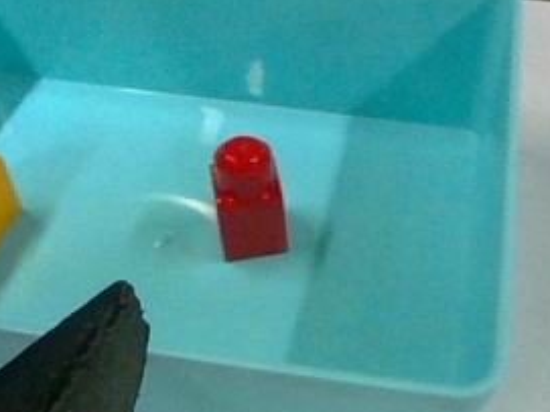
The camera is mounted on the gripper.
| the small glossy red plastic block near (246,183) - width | 3 cm. |
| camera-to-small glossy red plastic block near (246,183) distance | 36 cm. |
